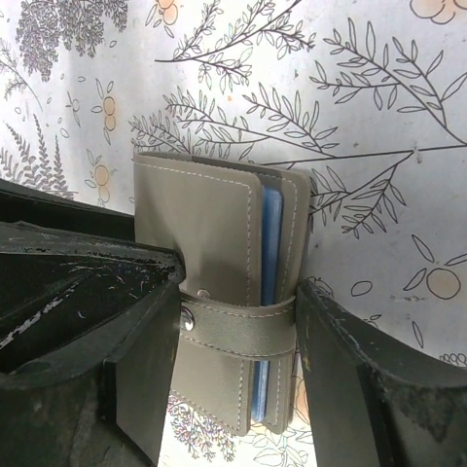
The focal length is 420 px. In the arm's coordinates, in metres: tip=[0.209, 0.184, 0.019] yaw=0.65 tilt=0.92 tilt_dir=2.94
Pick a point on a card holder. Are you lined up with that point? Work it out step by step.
Card holder: pixel (197, 192)
Where the gripper would land, going straight down: (237, 289)
Error right in the picture ≈ -0.016 m
Error up in the picture ≈ 0.034 m
Picture right, in the arm's axes = (cos(yaw), sin(yaw)) = (cos(0.65), sin(0.65)) = (0.796, 0.605)
Picture up, in the arm's axes = (-sin(yaw), cos(yaw)) = (-0.605, 0.796)
Move = error right * picture right + error up * picture up = -0.016 * (0.796, 0.605) + 0.034 * (-0.605, 0.796) = (-0.033, 0.017) m
Target = tip + move = (0.209, 0.184) + (-0.033, 0.017) = (0.176, 0.201) m
Length of the move = sqrt((-0.033)^2 + 0.017^2) = 0.037 m
Lined up (within 0.02 m)? 0.037 >= 0.02, so no
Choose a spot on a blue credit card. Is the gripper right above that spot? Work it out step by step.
Blue credit card: pixel (273, 203)
Where the gripper would land, going straight down: (237, 289)
Error right in the picture ≈ 0.011 m
Error up in the picture ≈ 0.032 m
Picture right, in the arm's axes = (cos(yaw), sin(yaw)) = (cos(0.65), sin(0.65)) = (0.796, 0.605)
Picture up, in the arm's axes = (-sin(yaw), cos(yaw)) = (-0.605, 0.796)
Move = error right * picture right + error up * picture up = 0.011 * (0.796, 0.605) + 0.032 * (-0.605, 0.796) = (-0.011, 0.032) m
Target = tip + move = (0.209, 0.184) + (-0.011, 0.032) = (0.198, 0.216) m
Length of the move = sqrt((-0.011)^2 + 0.032^2) = 0.034 m
Lined up (within 0.02 m)? 0.034 >= 0.02, so no
